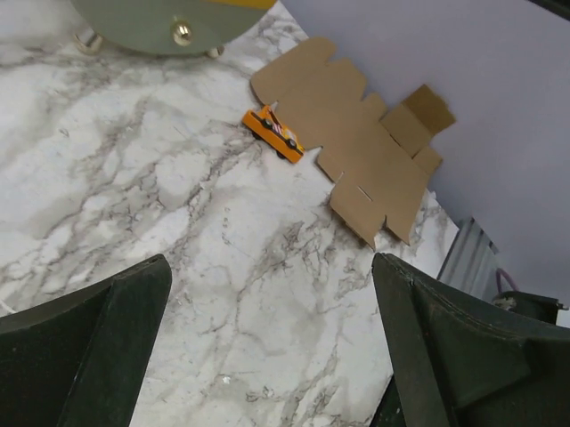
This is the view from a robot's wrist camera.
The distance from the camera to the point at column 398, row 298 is 11.9 cm.
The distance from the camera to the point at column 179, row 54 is 42.9 cm.
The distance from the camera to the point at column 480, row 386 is 7.0 cm.
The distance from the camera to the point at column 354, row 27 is 60.6 cm.
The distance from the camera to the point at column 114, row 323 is 10.0 cm.
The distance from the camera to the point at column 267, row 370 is 33.0 cm.
